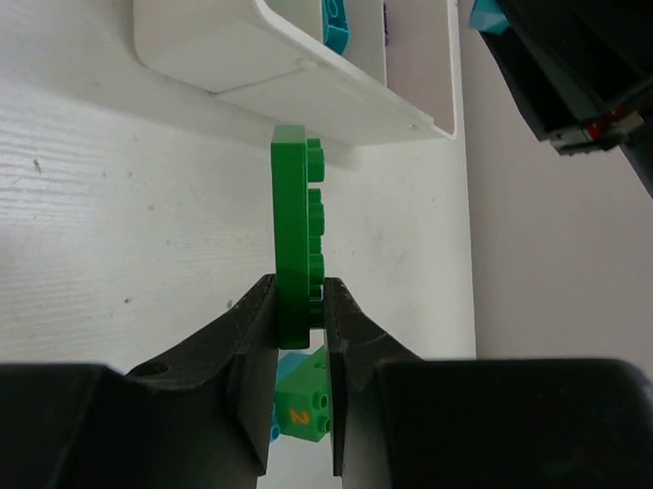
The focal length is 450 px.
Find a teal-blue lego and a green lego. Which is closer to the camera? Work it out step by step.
Teal-blue lego: at (486, 17), depth ~ 22.7 cm
Green lego: at (302, 394), depth ~ 26.7 cm
Compare the depths: 22.7 < 26.7
Closer: teal-blue lego
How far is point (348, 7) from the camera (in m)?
0.34
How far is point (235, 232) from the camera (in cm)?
28.6
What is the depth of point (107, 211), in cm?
21.4
